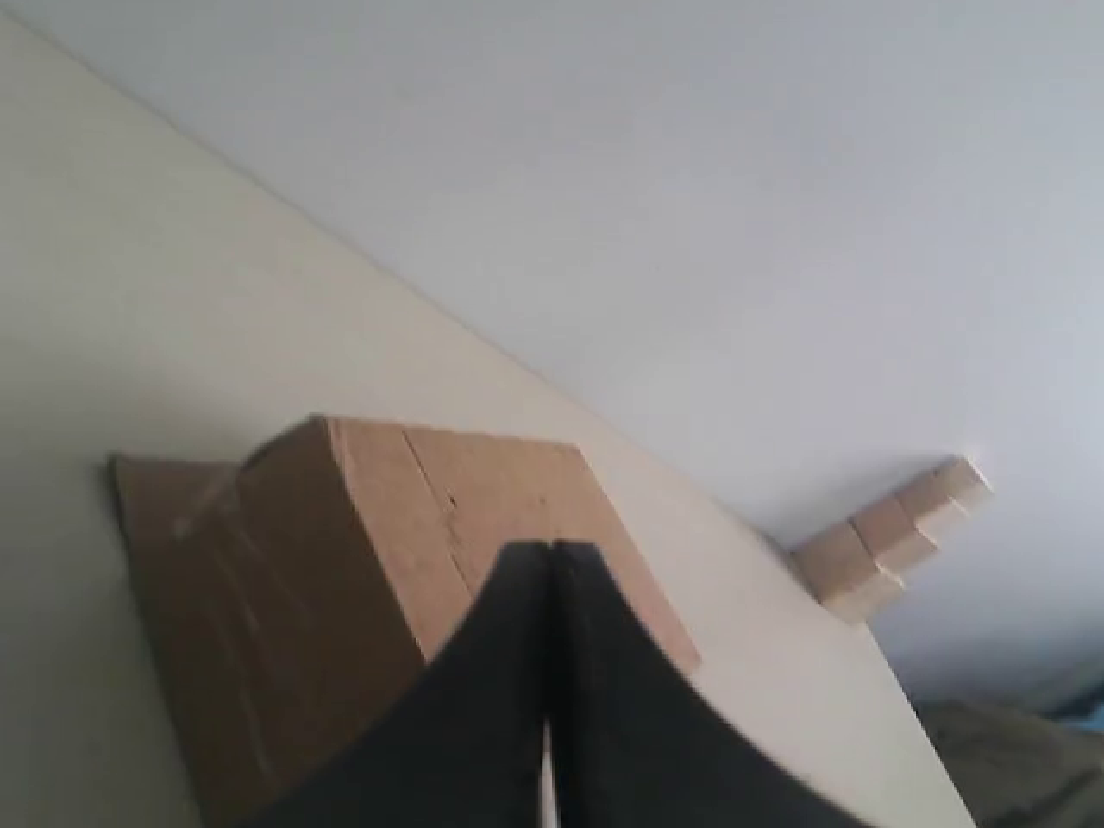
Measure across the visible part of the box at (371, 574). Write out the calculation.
Actual size ≈ 21.8 cm
Opposite edges: (154, 649), (605, 495)
Size in the image = √((605 - 154)² + (649 - 495)²) = 477 px
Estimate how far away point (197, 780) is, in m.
0.293
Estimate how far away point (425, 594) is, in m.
0.281
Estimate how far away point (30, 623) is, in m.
0.290
